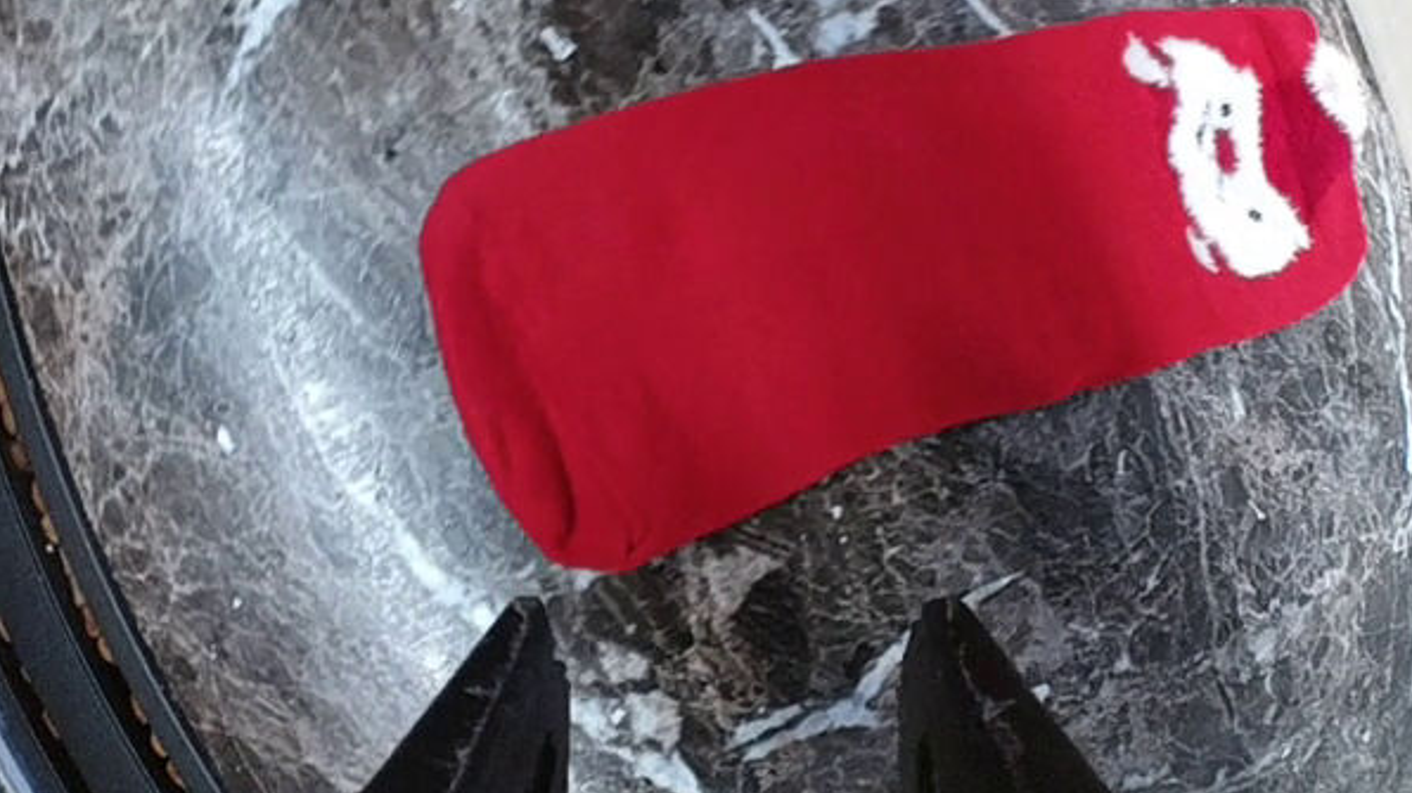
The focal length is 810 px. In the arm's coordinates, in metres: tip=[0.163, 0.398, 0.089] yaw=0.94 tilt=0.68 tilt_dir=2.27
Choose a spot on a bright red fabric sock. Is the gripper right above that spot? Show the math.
Bright red fabric sock: pixel (733, 287)
Where the gripper would land: (673, 545)
Error right in the image ≈ 0.012 m
Error up in the image ≈ 0.047 m
Image right, in the arm's axes = (cos(yaw), sin(yaw)) = (cos(0.94), sin(0.94)) = (0.590, 0.808)
Image up, in the arm's axes = (-sin(yaw), cos(yaw)) = (-0.808, 0.590)
Move = error right × image right + error up × image up = 0.012 × (0.590, 0.808) + 0.047 × (-0.808, 0.590) = (-0.031, 0.037) m
New position = tip + move = (0.163, 0.398) + (-0.031, 0.037) = (0.132, 0.435) m
Length of the move = √((-0.031)² + 0.037²) = 0.048 m
Lined up (within 0.02 m)? 0.048 ≥ 0.02, so no
